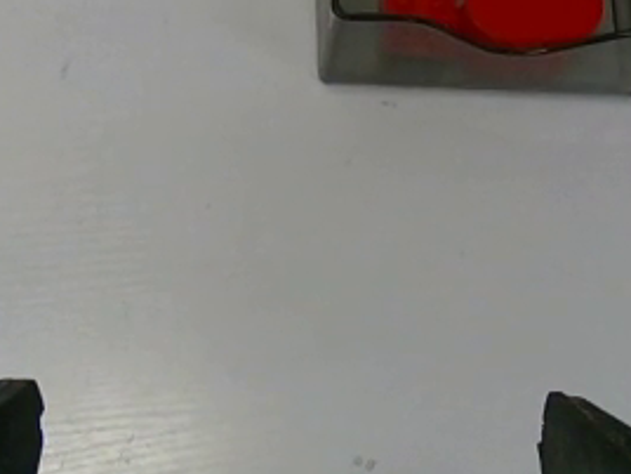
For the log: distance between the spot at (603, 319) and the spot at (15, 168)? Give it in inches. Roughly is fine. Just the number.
10
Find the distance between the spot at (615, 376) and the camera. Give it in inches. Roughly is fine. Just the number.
16
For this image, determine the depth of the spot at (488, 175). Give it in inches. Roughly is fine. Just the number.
17
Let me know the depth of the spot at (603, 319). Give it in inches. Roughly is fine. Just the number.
16
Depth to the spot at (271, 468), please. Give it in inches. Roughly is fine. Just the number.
15
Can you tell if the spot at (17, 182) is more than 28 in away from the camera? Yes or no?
no
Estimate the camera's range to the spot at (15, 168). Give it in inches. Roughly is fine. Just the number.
15
